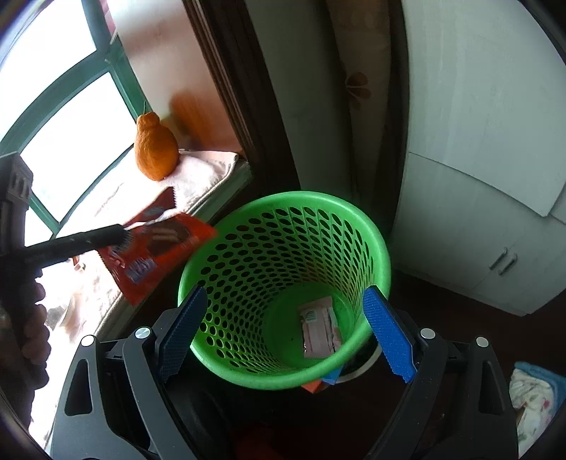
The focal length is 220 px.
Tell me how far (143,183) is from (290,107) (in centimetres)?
37.5

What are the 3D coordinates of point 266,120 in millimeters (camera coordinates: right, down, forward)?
(-30, -172, 317)

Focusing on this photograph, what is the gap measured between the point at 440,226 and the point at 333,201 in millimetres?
358

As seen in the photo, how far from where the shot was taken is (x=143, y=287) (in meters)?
0.163

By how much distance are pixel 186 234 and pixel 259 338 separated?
0.945 ft

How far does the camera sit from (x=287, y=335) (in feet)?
1.311

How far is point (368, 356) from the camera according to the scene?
384 millimetres

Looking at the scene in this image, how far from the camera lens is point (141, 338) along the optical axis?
62mm

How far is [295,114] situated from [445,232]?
1.486 ft

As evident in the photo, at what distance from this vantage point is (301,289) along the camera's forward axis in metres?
0.457

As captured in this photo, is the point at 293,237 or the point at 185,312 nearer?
the point at 185,312

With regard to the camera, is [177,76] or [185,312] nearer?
[185,312]

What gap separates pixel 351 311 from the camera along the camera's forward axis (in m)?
0.398

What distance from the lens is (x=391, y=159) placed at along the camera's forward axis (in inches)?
21.23

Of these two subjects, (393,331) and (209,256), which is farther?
(209,256)

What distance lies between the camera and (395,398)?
0.422 meters

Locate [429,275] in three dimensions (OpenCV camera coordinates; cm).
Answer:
(48.4, 15.4, 60.2)
